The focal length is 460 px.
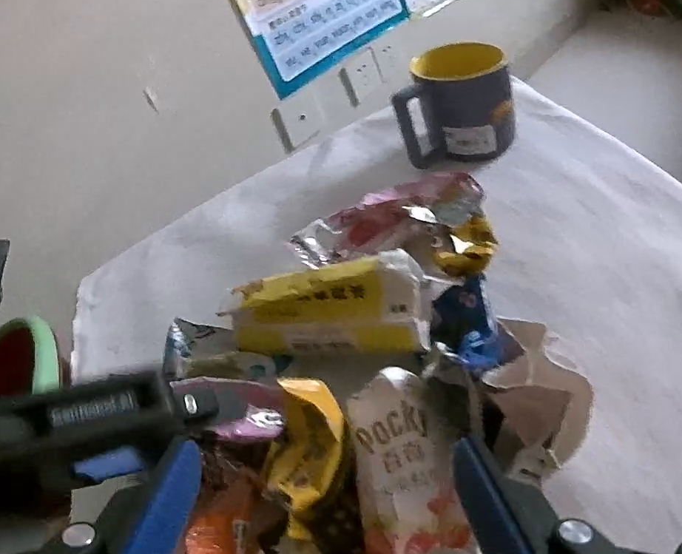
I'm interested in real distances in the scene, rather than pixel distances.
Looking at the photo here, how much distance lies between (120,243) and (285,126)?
13.34 inches

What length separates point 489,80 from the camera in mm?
321

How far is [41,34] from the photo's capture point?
1.367 ft

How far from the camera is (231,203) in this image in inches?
17.48

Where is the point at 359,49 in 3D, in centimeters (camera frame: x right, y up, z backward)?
(3.7, 44.3, -80.4)

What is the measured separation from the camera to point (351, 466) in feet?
0.643

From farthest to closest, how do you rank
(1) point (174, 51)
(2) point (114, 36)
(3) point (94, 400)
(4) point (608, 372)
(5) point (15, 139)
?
1. (1) point (174, 51)
2. (2) point (114, 36)
3. (5) point (15, 139)
4. (4) point (608, 372)
5. (3) point (94, 400)

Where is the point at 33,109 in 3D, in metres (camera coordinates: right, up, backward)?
(-0.380, 0.224, -0.449)

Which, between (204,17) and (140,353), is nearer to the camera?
(140,353)

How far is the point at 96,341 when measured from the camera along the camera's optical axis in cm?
37.0

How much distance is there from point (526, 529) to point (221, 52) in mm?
704

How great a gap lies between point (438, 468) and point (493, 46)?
1.116 ft

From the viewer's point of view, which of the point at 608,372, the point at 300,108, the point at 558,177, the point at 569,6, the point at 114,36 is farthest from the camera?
the point at 569,6

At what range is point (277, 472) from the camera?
192 millimetres

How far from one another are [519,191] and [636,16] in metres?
2.111

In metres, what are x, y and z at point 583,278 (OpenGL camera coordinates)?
(0.159, 0.003, -0.268)

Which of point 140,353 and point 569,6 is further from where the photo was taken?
point 569,6

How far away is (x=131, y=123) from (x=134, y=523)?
606 millimetres

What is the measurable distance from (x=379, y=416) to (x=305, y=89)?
683mm

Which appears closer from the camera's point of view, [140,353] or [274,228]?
[140,353]

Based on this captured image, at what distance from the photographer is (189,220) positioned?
44.8cm

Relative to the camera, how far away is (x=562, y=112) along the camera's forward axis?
392mm

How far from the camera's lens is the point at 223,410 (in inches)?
7.03
